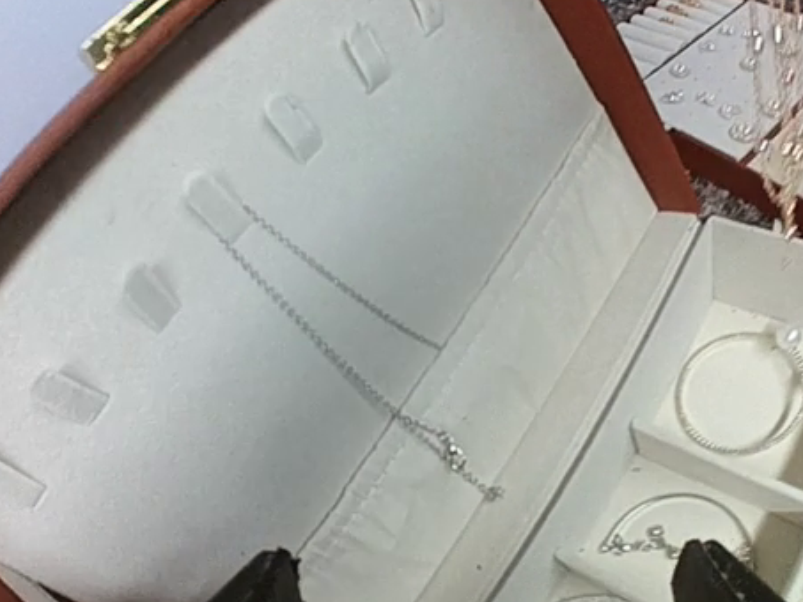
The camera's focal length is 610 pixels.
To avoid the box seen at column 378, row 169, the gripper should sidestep right.
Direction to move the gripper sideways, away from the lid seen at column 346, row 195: right.
